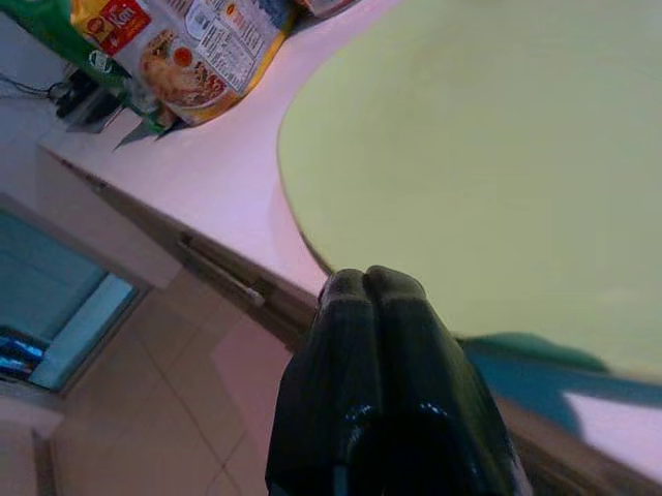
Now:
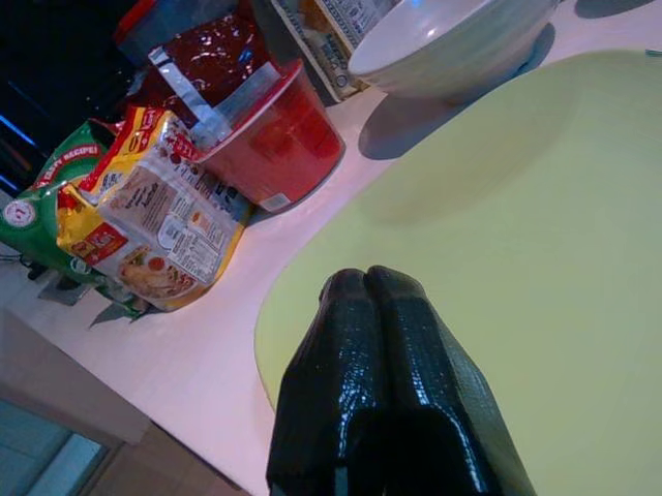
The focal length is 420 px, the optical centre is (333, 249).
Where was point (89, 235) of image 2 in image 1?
[106, 6]
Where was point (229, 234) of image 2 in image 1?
[267, 40]
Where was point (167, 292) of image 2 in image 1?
[194, 99]
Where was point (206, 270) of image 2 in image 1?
[239, 76]
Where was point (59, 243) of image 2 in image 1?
[73, 21]
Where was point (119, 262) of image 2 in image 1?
[141, 52]
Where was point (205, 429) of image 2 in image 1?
[229, 221]
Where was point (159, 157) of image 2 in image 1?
out of view
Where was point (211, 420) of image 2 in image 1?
[237, 212]
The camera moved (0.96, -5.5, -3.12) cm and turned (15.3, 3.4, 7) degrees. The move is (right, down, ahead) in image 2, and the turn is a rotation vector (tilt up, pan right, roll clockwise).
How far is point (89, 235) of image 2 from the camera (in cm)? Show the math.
In image 1: (106, 6)
Lens distortion: small
Corrected for the turn = (106, 6) rotated by (-15.3, -3.4, -7) degrees = (78, 160)
Parallax in y = 160 - 235 = -75 px
Pixels from centre = 160 - 249 = -89 px
Depth = (focal length · move down - pixels from centre · move ahead) / parallax = (420 · (-5.5) - (-89) · (-3.12)) / (-75) = (-2310 - 277.68) / (-75) = -2587.68 / (-75) = 34.5 cm
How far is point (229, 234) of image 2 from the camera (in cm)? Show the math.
In image 1: (267, 40)
Lens distortion: small
Corrected for the turn = (267, 40) rotated by (-15.3, -3.4, -7) degrees = (231, 174)
Parallax in y = 174 - 234 = -60 px
Pixels from centre = 174 - 249 = -75 px
Depth = (focal length · move down - pixels from centre · move ahead) / parallax = (420 · (-5.5) - (-75) · (-3.12)) / (-60) = (-2310 - 234) / (-60) = -2544 / (-60) = 42.4 cm
